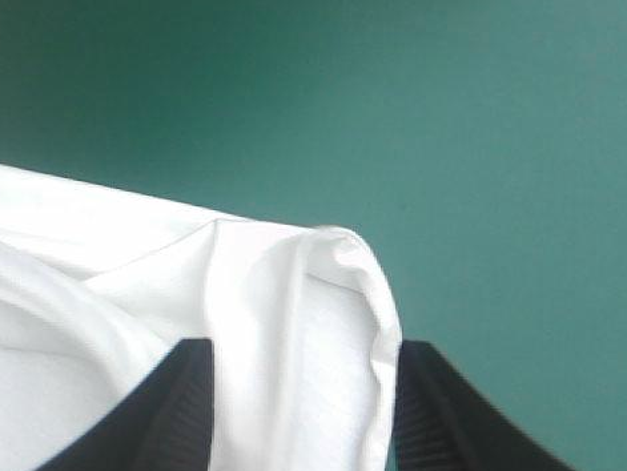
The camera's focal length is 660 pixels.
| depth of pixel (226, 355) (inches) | 10.2 |
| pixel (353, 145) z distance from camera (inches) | 11.7 |
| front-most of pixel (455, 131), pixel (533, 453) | pixel (533, 453) |
